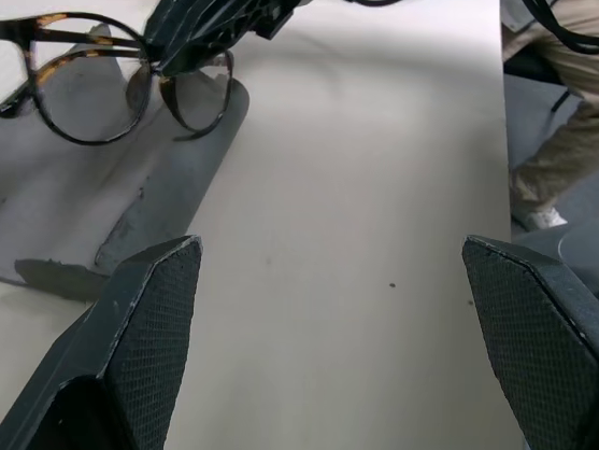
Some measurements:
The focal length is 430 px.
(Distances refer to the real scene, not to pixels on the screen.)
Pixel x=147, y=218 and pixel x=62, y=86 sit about 0.064 meters from each other.
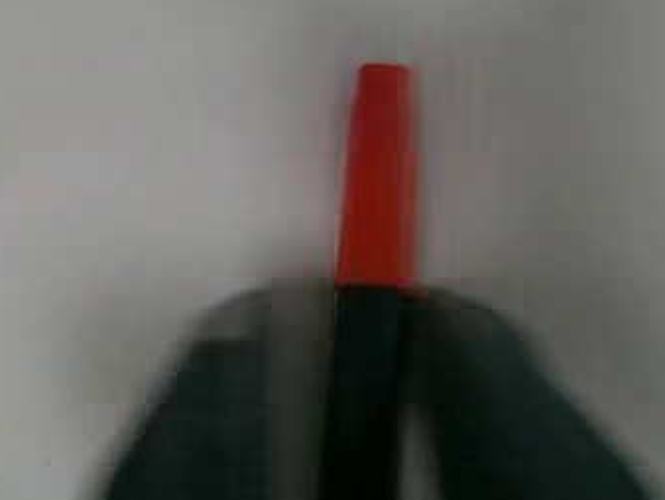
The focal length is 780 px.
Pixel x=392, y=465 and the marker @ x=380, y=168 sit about 0.038 meters from each other.
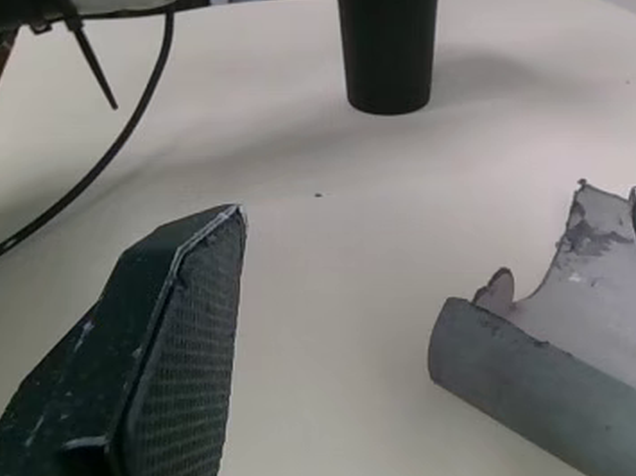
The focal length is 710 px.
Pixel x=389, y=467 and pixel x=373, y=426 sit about 0.018 meters from each other.
